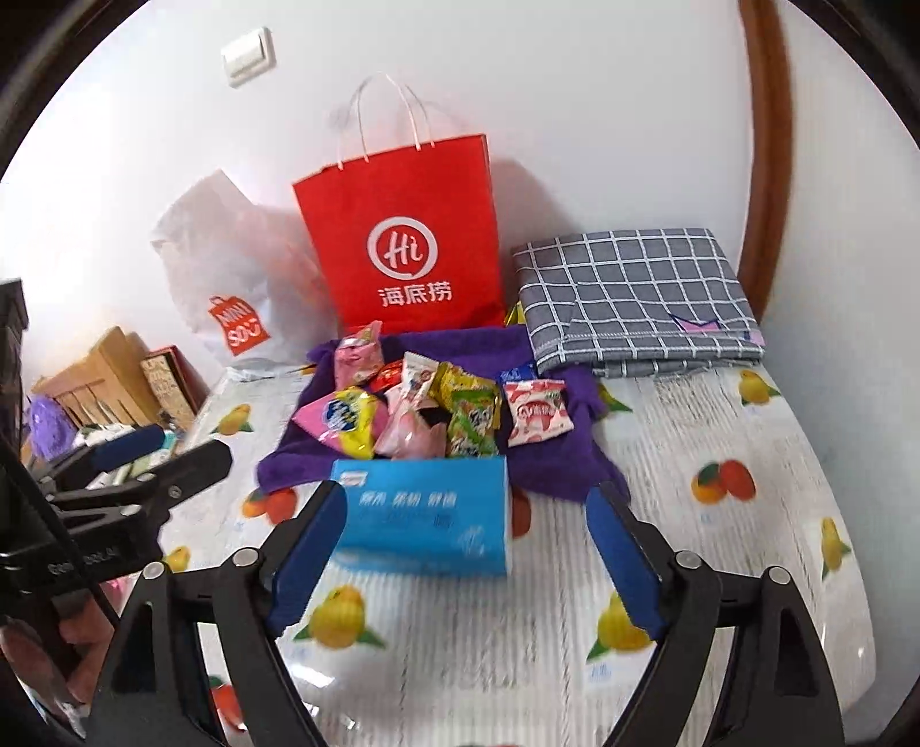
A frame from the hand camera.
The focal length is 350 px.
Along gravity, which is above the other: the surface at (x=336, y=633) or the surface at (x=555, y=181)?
surface at (x=555, y=181)
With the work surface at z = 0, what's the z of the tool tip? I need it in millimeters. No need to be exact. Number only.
183
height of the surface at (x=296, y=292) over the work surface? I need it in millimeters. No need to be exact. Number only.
125
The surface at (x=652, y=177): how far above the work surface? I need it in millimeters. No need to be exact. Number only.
203
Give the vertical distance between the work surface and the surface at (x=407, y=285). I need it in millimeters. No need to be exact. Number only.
104
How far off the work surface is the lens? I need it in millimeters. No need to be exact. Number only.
299
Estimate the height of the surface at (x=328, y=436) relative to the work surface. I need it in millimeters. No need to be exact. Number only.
46
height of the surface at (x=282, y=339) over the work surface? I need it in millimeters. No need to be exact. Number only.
72
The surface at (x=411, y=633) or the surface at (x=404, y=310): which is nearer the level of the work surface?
surface at (x=411, y=633)
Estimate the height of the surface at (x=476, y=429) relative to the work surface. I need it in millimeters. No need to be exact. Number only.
48
